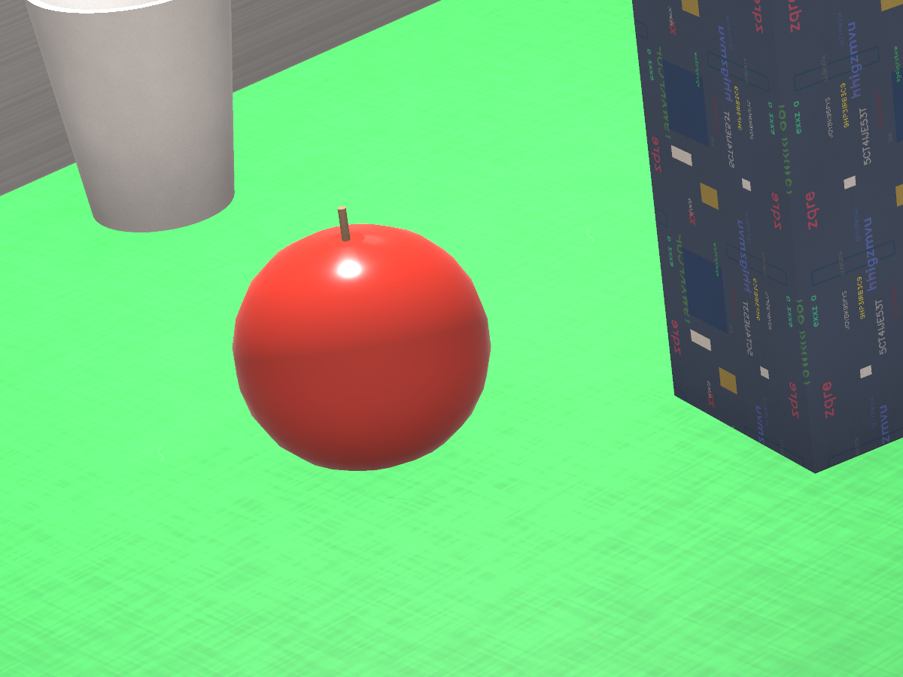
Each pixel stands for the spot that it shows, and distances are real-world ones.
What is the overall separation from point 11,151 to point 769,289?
1.868 ft

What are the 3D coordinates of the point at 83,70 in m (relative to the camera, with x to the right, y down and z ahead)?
(-0.123, -0.090, 1.337)

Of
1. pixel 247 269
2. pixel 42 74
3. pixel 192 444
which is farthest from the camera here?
pixel 42 74

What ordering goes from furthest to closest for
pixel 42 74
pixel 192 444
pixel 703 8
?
1. pixel 42 74
2. pixel 192 444
3. pixel 703 8

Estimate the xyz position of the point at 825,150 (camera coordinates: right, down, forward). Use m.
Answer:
(0.104, -0.052, 1.112)

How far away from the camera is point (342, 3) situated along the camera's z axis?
1739 mm

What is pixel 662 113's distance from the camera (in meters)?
1.155

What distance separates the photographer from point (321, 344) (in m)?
1.144

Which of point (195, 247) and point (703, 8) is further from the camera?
point (195, 247)

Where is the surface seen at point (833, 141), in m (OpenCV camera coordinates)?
(0.106, -0.055, 1.113)

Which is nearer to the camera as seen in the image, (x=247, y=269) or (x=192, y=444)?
(x=192, y=444)

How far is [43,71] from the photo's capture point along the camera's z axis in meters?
1.634

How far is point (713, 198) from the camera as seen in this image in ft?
3.760

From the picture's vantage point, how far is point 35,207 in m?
1.400

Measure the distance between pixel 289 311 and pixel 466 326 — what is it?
2.04 inches

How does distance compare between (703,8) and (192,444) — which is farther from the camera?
(192,444)

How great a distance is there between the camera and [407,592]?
1.114m

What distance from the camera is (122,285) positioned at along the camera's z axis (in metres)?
1.329

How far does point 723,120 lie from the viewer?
112.7 cm

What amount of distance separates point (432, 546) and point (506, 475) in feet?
0.146

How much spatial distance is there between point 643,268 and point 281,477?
16.6 cm

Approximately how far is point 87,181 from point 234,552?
0.846ft

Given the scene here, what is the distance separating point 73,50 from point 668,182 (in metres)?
0.259
